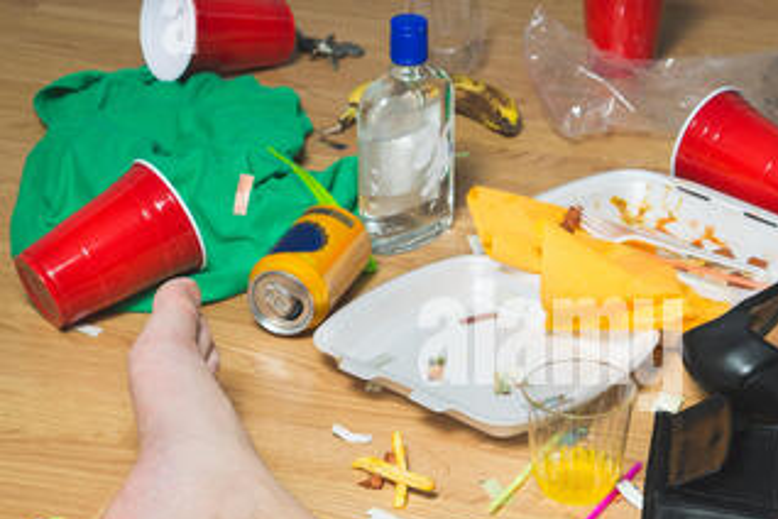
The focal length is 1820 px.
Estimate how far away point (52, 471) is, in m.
1.29
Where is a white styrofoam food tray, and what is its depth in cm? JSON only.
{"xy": [693, 221], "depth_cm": 154.8}
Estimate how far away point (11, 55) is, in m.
1.84
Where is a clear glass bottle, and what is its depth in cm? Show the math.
Location: (407, 145)
Edges: (402, 250), (412, 15)
Apparent size = sqrt((412 - 402)^2 + (250 - 15)^2) = 235 px
True size ≈ 19.3 cm
Distance from the camera = focal length * true size / apparent size = 1820 * 19.3 / 235 = 149.5 cm
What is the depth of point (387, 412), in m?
1.35
